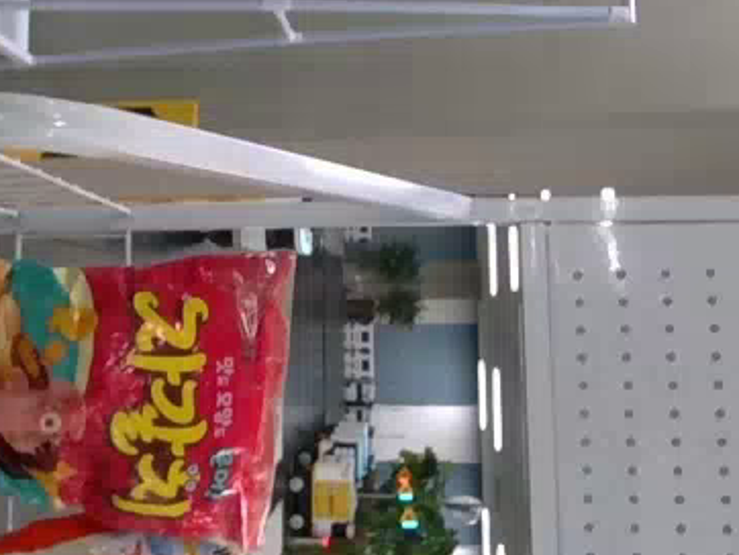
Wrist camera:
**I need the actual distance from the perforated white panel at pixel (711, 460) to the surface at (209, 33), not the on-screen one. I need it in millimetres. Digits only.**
1309

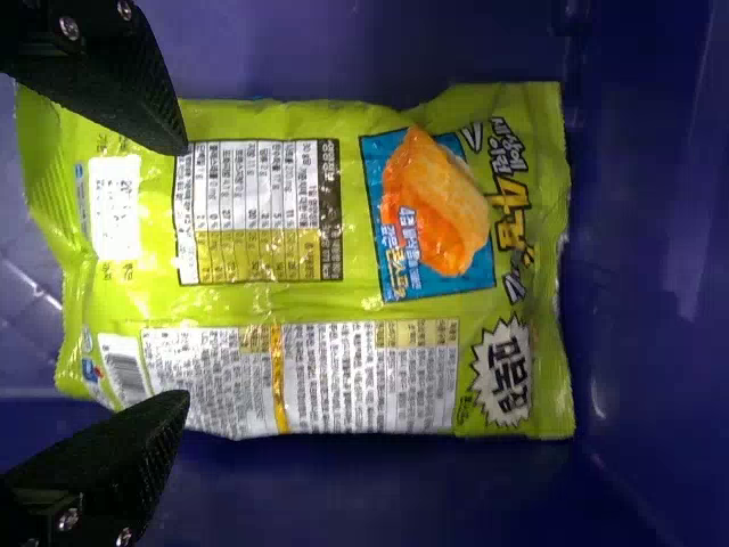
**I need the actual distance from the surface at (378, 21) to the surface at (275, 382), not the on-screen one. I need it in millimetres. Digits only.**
168

